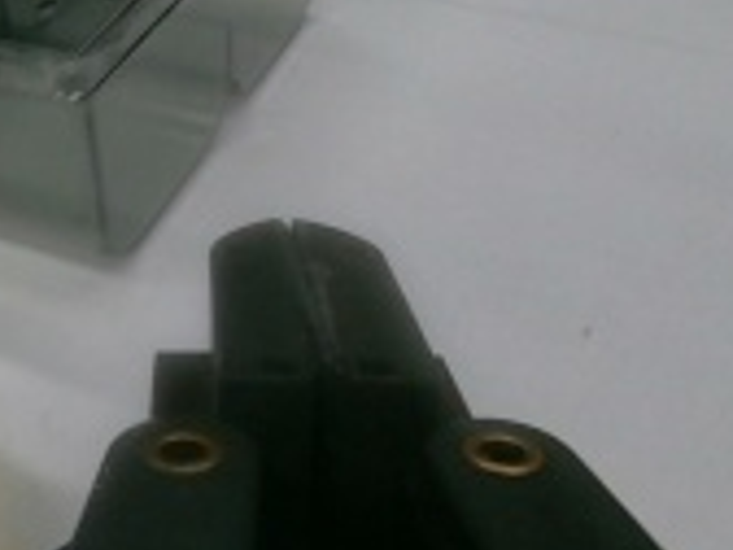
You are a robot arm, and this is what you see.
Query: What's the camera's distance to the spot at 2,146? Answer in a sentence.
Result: Looking through the camera, the spot at 2,146 is about 16.7 centimeters away.
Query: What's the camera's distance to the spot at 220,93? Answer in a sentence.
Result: Looking through the camera, the spot at 220,93 is about 20.9 centimeters away.
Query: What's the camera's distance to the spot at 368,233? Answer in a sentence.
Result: Looking through the camera, the spot at 368,233 is about 20.1 centimeters away.
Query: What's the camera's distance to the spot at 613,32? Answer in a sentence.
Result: Looking through the camera, the spot at 613,32 is about 26.6 centimeters away.
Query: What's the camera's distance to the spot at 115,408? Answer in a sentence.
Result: Looking through the camera, the spot at 115,408 is about 16.2 centimeters away.
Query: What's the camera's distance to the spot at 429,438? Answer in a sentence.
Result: Looking through the camera, the spot at 429,438 is about 7.6 centimeters away.
